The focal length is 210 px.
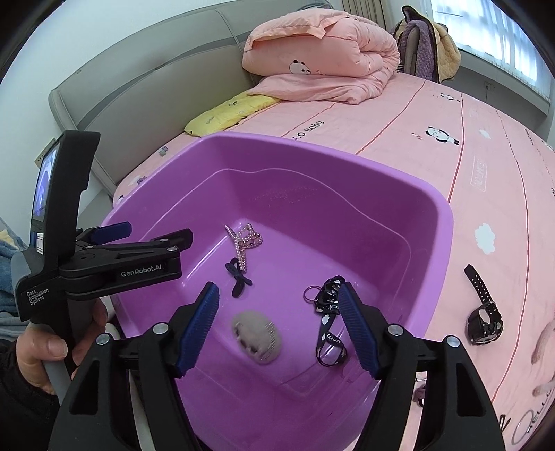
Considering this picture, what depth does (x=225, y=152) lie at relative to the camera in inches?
12.61

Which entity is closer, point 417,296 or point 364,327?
point 364,327

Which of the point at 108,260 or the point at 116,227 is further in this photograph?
the point at 116,227

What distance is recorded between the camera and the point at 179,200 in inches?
12.55

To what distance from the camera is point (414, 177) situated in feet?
0.531

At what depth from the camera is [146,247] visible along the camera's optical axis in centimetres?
12.4

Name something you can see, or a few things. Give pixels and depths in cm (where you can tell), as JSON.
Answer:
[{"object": "bed", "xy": [486, 166]}, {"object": "purple basin", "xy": [447, 222], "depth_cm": 12.7}, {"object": "black watch", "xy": [484, 317]}]

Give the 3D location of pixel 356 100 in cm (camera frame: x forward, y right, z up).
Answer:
(66.3, 30.2, 52.7)

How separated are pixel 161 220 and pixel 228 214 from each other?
0.452 ft

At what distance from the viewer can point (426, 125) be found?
0.522 metres

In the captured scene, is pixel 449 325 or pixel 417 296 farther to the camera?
pixel 449 325

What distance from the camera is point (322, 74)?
0.683m

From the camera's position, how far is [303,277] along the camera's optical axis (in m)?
0.328

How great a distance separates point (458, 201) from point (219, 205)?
0.500 m

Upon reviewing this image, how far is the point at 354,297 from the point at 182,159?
1.021ft

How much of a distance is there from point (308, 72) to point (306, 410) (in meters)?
1.041

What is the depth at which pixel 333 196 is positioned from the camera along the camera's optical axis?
9.55 inches

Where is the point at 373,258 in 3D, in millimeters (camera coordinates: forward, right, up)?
(258, 123, -29)
